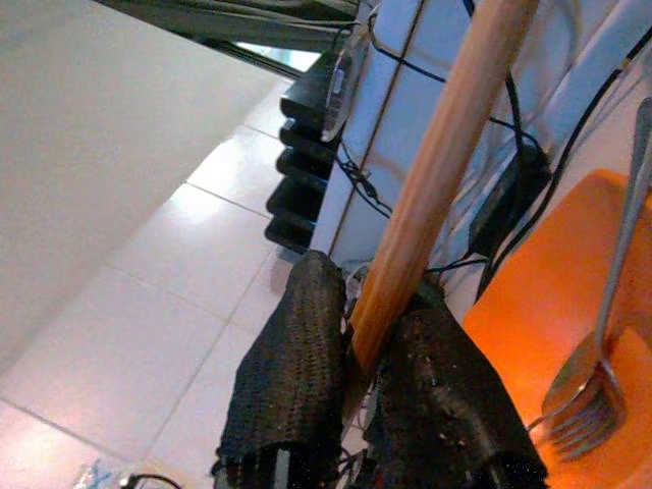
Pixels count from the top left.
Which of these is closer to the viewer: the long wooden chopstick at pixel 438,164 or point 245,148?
The long wooden chopstick at pixel 438,164 is closer.
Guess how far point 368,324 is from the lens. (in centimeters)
The camera is 7.8 centimeters from point 368,324.
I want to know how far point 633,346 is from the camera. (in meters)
Approximately 0.196 meters.
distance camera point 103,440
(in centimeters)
Depth: 66.7 centimeters.
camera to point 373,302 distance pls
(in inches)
Its depth is about 3.1 inches.
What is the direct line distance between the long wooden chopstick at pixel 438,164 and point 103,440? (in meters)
I'd say 0.788 meters.
